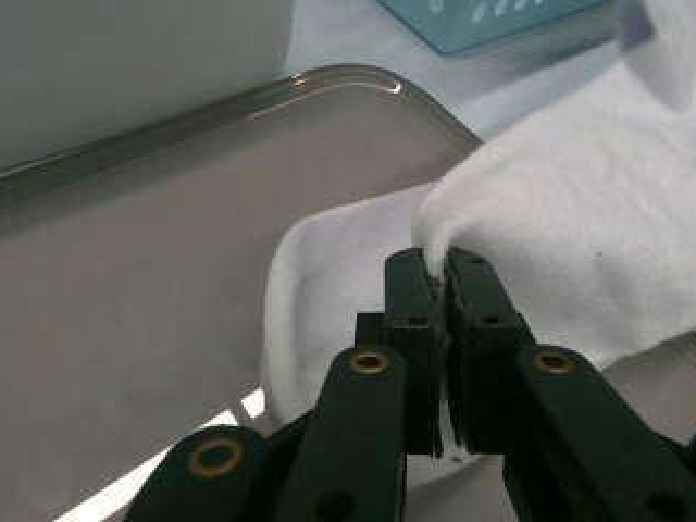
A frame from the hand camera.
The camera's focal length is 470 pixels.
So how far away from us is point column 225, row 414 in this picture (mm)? The camera is 119mm from point column 225, row 414.
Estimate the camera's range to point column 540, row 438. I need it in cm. Roughly 6.0cm from the viewpoint.
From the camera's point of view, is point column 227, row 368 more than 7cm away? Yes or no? Yes.
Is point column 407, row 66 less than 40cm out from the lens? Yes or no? Yes.
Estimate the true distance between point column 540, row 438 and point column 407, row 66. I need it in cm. Roughly 19.1cm in a straight line.
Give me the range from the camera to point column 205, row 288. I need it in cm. 14.1cm, roughly.
